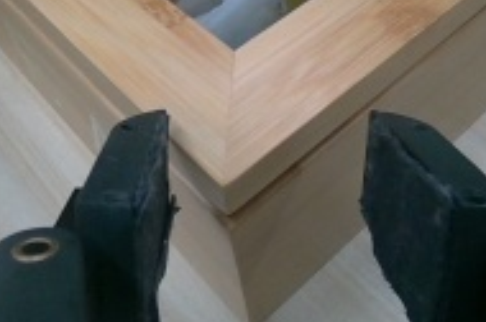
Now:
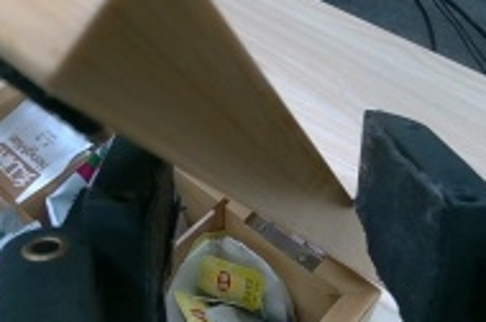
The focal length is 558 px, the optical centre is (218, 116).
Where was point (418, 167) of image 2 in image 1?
on the gripper
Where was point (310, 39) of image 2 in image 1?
out of view
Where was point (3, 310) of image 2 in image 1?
on the gripper
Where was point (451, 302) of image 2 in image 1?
on the gripper
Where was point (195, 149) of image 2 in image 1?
moved
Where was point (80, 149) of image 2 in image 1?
out of view
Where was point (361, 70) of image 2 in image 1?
out of view
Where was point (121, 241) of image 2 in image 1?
on the gripper
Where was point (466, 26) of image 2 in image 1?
out of view
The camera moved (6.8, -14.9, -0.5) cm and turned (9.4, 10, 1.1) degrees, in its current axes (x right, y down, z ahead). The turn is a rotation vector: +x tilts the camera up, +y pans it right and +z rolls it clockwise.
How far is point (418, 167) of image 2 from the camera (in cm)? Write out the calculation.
In image 1: it moves with the camera, so can't triangulate
Depth ~ 7.8 cm
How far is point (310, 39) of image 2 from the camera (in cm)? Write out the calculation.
In image 1: out of view, so can't triangulate
Depth ~ 48.3 cm
